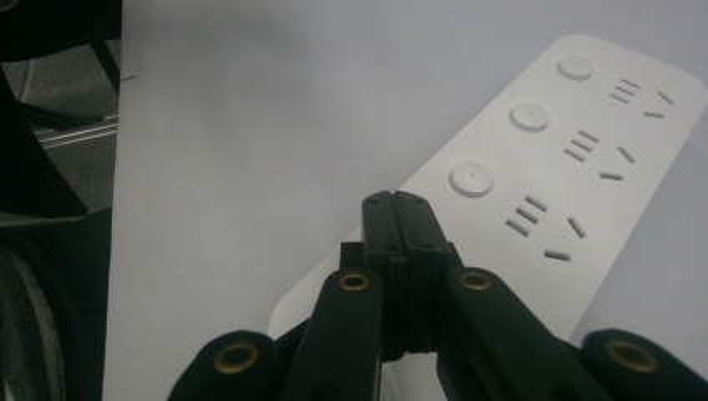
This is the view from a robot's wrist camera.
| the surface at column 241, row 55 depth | 228 millimeters |
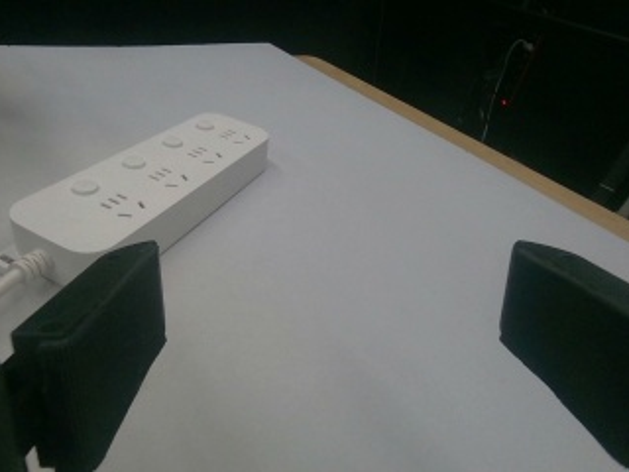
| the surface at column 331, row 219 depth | 340 millimeters |
